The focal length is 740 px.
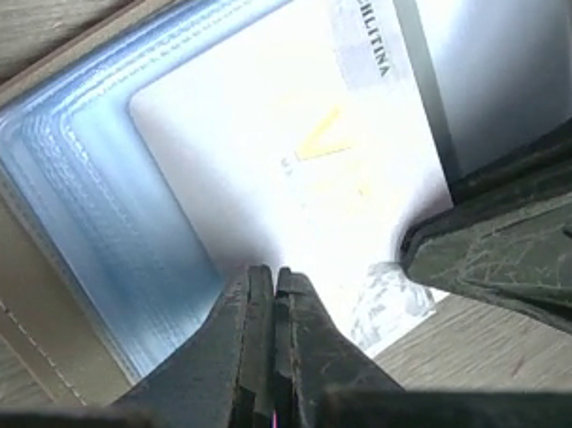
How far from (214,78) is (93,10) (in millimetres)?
23

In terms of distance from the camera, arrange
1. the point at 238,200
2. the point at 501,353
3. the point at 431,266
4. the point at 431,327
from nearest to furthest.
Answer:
the point at 238,200, the point at 431,266, the point at 431,327, the point at 501,353

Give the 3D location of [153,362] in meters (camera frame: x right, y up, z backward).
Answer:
(-0.026, -0.029, -0.147)

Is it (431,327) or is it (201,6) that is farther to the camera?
(431,327)

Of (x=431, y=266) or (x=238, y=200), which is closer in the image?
(x=238, y=200)

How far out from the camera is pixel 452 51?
0.17m

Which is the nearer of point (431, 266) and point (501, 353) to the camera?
point (431, 266)

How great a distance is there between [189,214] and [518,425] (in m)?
0.11

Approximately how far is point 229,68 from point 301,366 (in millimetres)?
60

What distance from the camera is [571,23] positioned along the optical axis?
18.9 cm

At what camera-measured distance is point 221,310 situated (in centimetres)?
11.8

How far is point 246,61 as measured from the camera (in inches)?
5.23

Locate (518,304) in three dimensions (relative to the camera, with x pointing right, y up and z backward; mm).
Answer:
(53, -21, -169)

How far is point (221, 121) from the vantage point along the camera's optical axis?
0.441 feet

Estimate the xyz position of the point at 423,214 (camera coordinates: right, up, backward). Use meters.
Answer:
(0.031, 0.000, -0.169)

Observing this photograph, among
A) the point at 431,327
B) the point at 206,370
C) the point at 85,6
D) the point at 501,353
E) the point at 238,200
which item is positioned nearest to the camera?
the point at 206,370

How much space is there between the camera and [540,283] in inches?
6.59

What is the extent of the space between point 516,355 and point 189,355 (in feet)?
0.56

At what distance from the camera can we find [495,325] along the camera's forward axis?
0.750 feet

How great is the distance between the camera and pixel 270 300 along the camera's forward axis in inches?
5.16

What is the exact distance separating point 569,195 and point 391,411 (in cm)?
12.9

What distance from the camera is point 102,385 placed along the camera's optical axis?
0.468 ft

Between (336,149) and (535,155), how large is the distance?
47mm
